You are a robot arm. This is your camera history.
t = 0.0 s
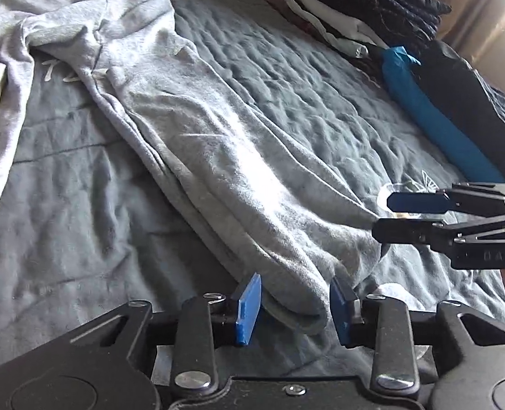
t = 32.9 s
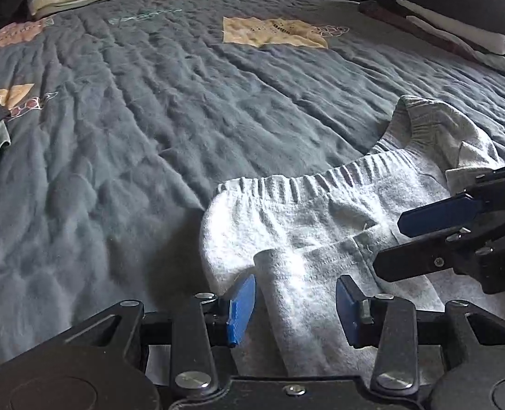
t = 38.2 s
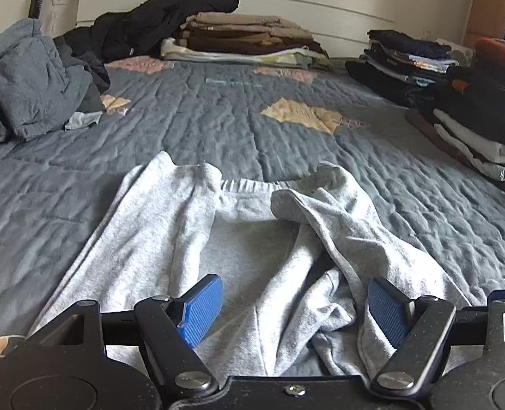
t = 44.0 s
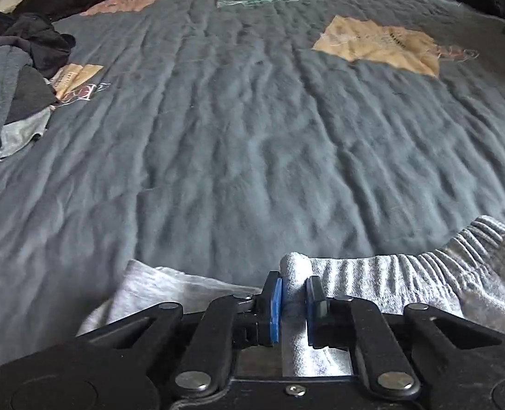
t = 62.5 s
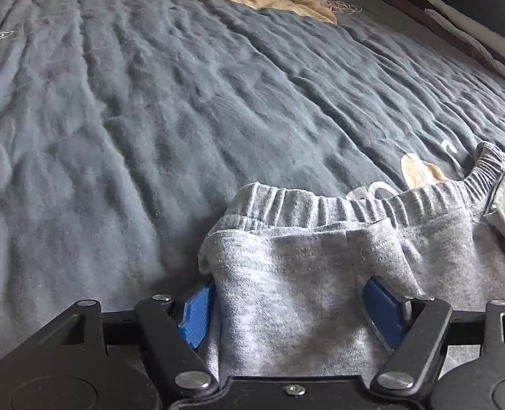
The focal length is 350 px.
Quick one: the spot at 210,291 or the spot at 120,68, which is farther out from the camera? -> It would be the spot at 120,68.
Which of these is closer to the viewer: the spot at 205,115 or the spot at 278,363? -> The closer one is the spot at 278,363.
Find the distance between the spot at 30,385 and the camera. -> 52 mm, roughly.
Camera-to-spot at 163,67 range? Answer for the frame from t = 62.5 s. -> 270 mm, roughly.
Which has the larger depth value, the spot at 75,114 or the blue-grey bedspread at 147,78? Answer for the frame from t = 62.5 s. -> The blue-grey bedspread at 147,78, it's more distant.
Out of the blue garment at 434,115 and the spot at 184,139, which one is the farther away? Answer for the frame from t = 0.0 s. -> The more distant is the blue garment at 434,115.
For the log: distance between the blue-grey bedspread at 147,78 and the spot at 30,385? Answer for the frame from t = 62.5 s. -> roughly 248 mm
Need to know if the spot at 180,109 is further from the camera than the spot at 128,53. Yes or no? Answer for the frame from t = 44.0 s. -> No
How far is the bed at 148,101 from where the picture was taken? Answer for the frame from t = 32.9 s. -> I'd estimate 375 mm.
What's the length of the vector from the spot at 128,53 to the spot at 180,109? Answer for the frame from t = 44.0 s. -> It comes to 232 mm.
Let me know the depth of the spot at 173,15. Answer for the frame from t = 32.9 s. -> Approximately 680 mm.
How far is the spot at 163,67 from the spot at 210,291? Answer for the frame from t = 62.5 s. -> Close to 214 mm.
